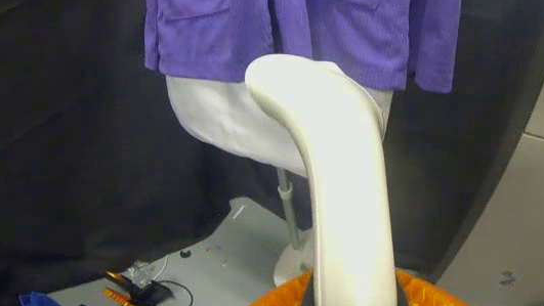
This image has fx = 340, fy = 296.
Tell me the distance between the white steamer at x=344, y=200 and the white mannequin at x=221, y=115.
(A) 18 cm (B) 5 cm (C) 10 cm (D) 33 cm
D
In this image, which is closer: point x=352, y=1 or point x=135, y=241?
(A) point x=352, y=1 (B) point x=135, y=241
A
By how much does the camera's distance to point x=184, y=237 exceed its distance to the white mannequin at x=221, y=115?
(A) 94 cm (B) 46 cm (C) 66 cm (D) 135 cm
A
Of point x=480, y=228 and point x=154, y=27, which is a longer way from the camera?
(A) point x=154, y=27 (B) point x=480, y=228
A
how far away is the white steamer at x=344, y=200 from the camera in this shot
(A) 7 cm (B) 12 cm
B
